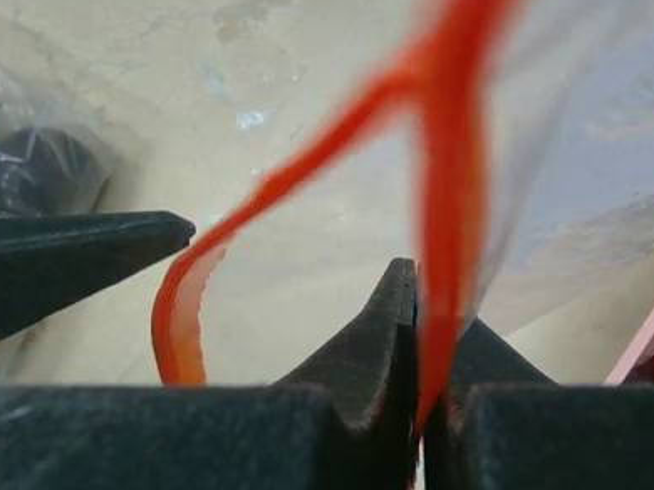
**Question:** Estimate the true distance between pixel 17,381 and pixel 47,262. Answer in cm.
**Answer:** roughly 38.0 centimeters

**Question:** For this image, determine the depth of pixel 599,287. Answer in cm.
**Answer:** roughly 33.3 centimeters

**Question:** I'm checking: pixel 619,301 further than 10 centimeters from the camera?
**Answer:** yes

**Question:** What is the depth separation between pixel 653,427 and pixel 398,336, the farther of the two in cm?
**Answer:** roughly 6.6 centimeters

